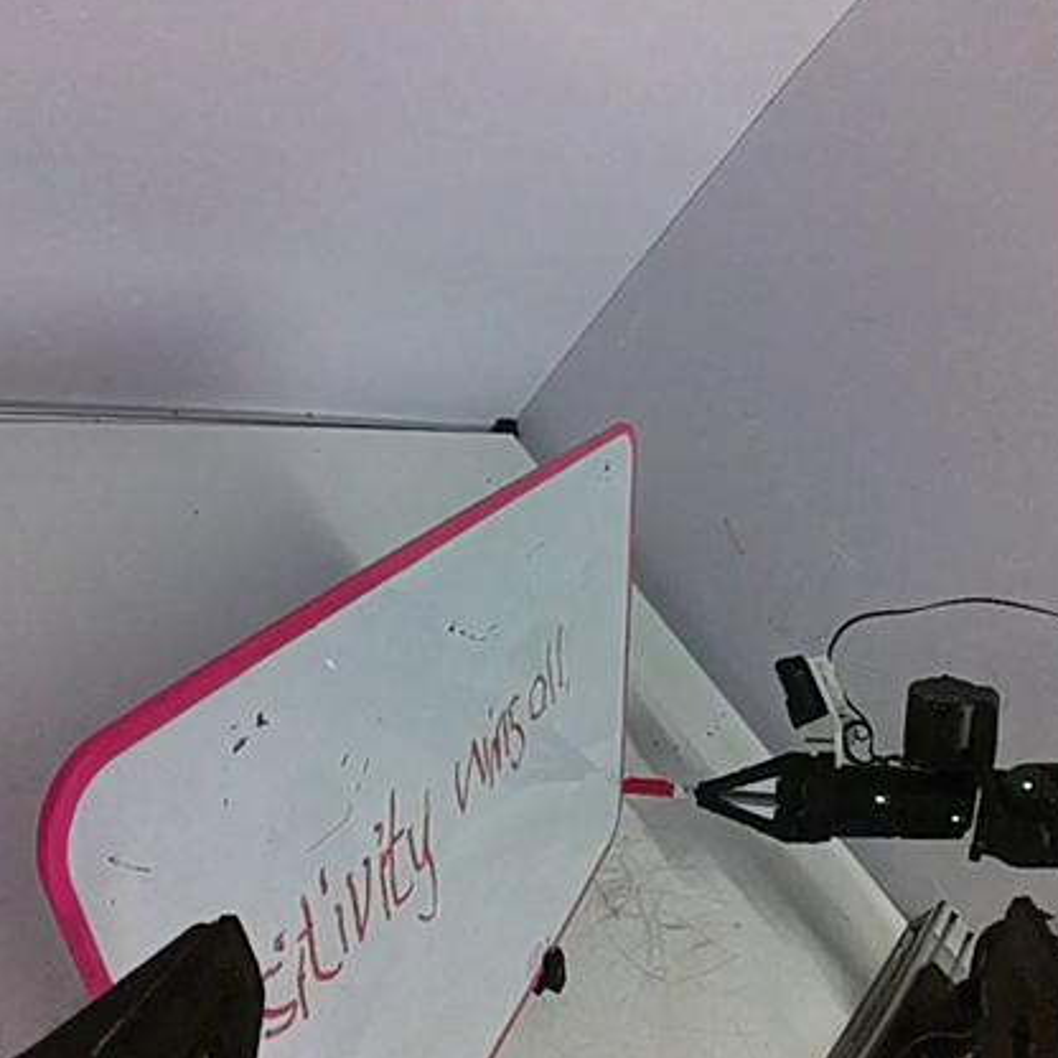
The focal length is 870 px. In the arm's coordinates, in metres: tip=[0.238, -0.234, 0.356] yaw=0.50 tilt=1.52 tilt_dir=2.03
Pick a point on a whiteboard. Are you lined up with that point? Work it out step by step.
Whiteboard: pixel (382, 784)
Spot straight below the gripper: below the picture
Error right in the picture ≈ 0.002 m
Error up in the picture ≈ 0.142 m
Picture right, in the arm's axes = (cos(yaw), sin(yaw)) = (cos(0.50), sin(0.50)) = (0.878, 0.479)
Picture up, in the arm's axes = (-sin(yaw), cos(yaw)) = (-0.479, 0.878)
Move = error right × picture right + error up × picture up = 0.002 × (0.878, 0.479) + 0.142 × (-0.479, 0.878) = (-0.066, 0.126) m
New position = tip + move = (0.238, -0.234) + (-0.066, 0.126) = (0.172, -0.108) m
Distance to move = √((-0.066)² + 0.126²) = 0.142 m
Lined up (within 0.02 m)? 0.142 ≥ 0.02, so no
